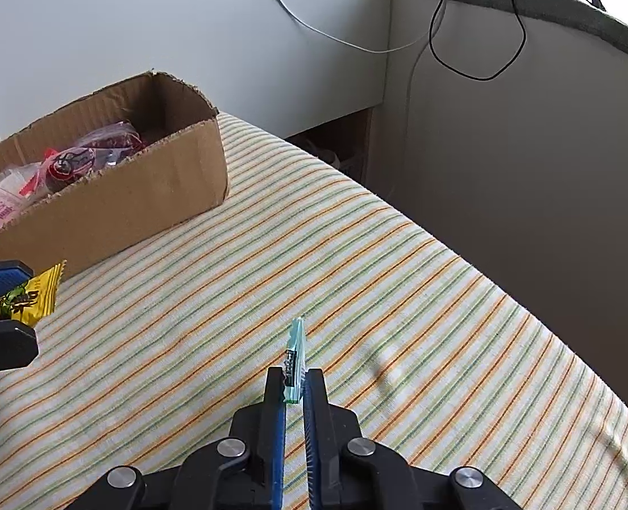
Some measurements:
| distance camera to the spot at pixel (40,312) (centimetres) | 8.4 |
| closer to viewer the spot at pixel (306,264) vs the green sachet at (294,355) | green sachet at (294,355) |
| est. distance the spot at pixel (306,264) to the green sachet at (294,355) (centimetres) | 8.2 |
